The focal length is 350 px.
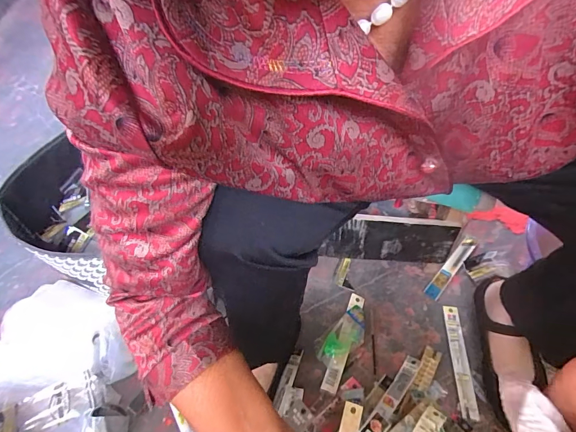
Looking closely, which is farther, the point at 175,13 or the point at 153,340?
the point at 153,340

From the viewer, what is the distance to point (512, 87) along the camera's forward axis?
0.19m

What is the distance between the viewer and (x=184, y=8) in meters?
0.15

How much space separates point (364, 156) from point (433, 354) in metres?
0.48

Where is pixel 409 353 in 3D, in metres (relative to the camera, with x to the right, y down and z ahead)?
(0.203, 0.230, 0.590)

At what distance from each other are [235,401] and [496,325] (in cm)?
45.7

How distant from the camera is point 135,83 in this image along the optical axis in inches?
6.62

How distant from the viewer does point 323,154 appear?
8.35 inches

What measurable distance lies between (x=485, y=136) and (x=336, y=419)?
47.8 centimetres

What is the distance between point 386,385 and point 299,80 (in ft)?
1.76

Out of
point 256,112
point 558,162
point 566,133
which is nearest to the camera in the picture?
point 256,112

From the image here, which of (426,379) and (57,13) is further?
(426,379)

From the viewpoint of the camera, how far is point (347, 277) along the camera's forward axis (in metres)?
0.69

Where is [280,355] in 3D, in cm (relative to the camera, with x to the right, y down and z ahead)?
(-1.2, 21.4, 53.8)

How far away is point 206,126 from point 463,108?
151 mm

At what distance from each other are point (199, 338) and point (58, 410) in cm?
43.2

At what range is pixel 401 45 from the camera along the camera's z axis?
18.4 cm

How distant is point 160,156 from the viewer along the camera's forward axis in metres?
0.17

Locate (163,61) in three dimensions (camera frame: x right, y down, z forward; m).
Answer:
(-0.055, -0.069, 0.156)

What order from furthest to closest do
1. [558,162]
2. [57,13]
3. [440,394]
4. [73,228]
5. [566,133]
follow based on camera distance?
1. [73,228]
2. [440,394]
3. [558,162]
4. [566,133]
5. [57,13]

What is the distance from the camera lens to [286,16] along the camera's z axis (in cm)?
14.6

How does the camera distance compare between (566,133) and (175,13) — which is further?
(566,133)

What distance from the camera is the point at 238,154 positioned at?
0.19 m
